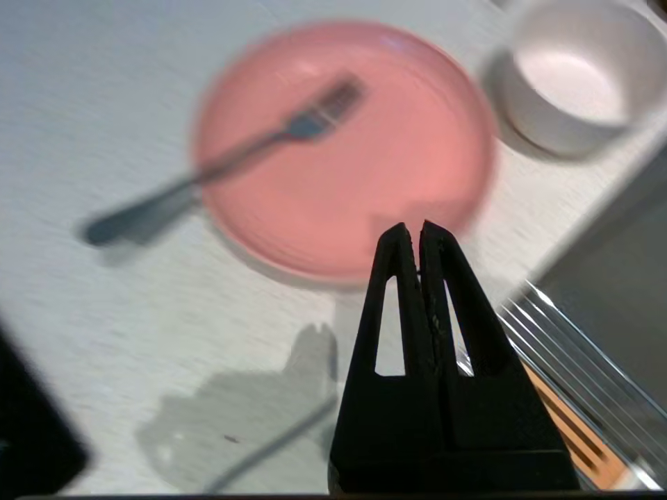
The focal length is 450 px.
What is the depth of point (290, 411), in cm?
26.3
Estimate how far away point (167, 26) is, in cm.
35.4
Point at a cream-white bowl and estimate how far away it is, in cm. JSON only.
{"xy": [586, 76], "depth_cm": 33.4}
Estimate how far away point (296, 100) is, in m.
0.32
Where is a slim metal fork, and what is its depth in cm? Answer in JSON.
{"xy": [227, 162], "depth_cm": 30.3}
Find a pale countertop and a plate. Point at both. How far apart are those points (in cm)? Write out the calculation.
Pale countertop: pixel (73, 83), depth ≈ 33.2 cm
Plate: pixel (346, 148), depth ≈ 31.1 cm
Difference across the image ≈ 21.0 cm
Depth difference = 33.2 − 31.1 = 2.1 cm
Total distance = √(difference across the image² + depth difference²) = √(21.0² + 2.1²) = 21.1 cm
